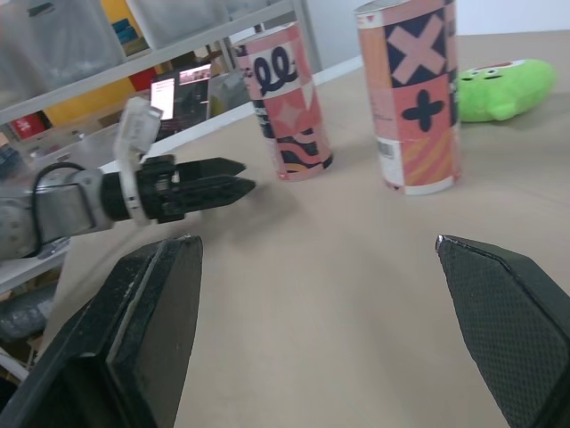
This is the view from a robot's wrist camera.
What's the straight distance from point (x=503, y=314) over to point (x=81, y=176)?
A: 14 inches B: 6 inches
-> A
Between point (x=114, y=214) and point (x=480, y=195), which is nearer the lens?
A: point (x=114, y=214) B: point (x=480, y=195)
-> B
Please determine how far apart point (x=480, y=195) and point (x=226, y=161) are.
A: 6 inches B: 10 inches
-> B
